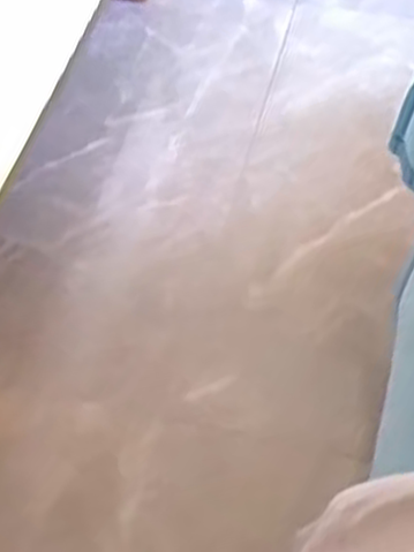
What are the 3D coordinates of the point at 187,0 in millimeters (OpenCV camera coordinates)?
(-33, -462, 1488)

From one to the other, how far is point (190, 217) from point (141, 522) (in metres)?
0.440

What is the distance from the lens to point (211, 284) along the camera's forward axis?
1.168m

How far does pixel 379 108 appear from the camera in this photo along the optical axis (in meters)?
1.278

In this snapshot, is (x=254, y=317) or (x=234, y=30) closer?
(x=254, y=317)

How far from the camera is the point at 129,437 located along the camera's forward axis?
988 mm

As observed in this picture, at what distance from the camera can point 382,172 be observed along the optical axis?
1204 mm

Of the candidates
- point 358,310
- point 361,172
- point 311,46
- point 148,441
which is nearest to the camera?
point 148,441

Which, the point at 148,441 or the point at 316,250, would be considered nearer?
the point at 148,441

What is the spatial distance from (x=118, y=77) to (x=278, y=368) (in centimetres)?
57.8

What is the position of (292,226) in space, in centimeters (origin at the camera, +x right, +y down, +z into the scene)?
(11.4, -6.7, 119.0)

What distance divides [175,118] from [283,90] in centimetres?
17.1

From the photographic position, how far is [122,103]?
1351mm

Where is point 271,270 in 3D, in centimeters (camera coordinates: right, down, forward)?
(8.4, -0.8, 116.3)

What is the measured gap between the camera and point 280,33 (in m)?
1.416

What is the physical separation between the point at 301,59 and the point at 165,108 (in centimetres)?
22.9

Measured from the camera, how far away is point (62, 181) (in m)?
1.242

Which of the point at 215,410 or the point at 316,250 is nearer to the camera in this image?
the point at 215,410

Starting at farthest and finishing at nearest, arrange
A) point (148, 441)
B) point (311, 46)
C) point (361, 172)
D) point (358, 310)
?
point (311, 46), point (361, 172), point (358, 310), point (148, 441)

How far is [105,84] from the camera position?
138.0cm

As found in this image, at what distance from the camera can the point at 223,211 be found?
1.221 m

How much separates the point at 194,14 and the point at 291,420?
76.3cm

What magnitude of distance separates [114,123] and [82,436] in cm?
48.5
